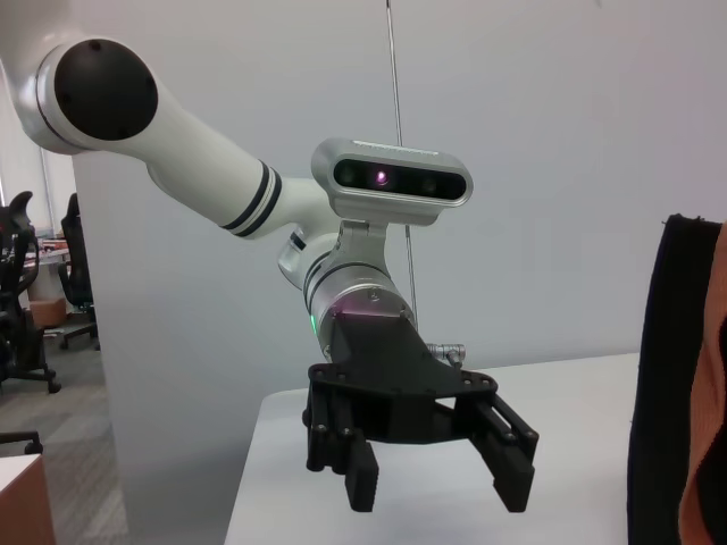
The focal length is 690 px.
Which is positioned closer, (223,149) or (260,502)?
(223,149)

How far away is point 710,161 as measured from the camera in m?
0.830

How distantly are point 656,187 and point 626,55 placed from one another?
160 mm

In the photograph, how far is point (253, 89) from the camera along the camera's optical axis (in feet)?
2.642

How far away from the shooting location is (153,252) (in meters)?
0.823

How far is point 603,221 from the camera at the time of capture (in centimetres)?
83.6

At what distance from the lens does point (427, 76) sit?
0.811 metres

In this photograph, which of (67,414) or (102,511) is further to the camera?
(67,414)

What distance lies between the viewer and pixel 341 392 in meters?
0.330

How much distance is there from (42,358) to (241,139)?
239.3cm

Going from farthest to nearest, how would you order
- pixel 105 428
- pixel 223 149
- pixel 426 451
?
pixel 105 428, pixel 426 451, pixel 223 149

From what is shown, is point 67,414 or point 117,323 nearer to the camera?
point 117,323

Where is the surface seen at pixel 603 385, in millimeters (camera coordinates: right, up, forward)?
(249, -120, 742)

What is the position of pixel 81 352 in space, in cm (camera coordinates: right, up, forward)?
(-140.6, -38.1, 336.4)

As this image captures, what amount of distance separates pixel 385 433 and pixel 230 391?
21.78 inches

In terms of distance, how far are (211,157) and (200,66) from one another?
1.302 feet

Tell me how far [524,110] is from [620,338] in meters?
0.304

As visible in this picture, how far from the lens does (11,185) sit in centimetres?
374.6

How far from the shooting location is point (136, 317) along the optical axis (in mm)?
832

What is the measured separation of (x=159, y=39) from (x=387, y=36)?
0.859 ft

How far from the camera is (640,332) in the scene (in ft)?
2.798

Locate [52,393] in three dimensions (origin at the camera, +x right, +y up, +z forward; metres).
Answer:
(-1.229, -0.461, 2.681)

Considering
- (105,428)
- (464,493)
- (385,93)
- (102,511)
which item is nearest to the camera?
(464,493)
